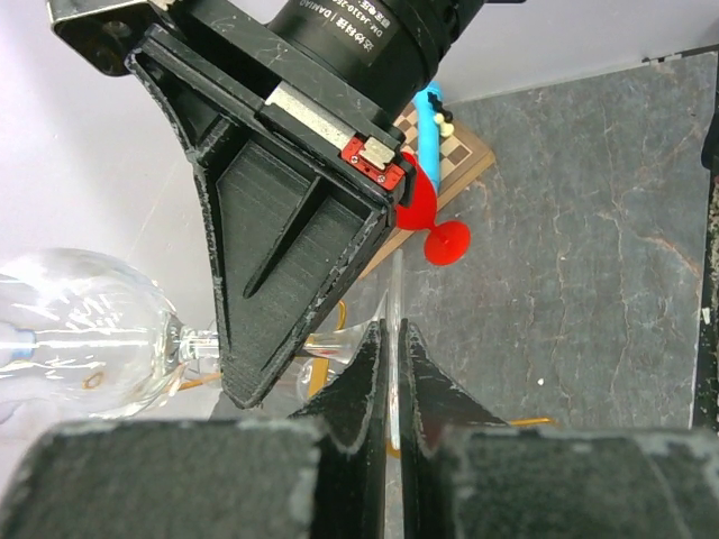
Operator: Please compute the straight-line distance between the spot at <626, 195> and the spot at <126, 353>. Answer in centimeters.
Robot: 57.8 cm
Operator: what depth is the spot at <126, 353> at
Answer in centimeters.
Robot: 19.0 cm
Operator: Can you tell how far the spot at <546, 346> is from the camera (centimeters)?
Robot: 55.0 cm
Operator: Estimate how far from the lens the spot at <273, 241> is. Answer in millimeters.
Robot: 170 mm
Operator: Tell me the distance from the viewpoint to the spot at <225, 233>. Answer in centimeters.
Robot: 17.2 cm
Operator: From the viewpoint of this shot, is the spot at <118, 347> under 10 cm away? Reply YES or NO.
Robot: NO
